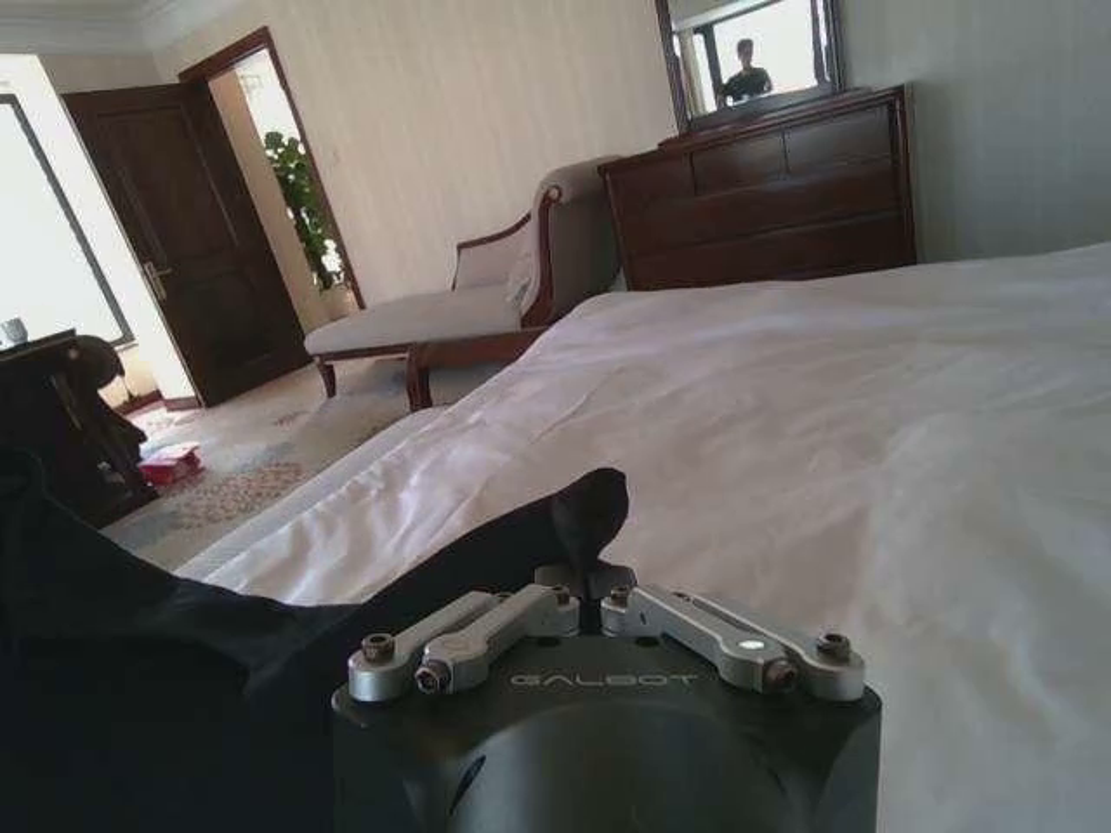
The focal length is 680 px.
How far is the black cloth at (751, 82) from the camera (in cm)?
273.5
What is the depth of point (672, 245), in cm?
285.2
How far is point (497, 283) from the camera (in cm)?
369.1
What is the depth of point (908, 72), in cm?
260.3
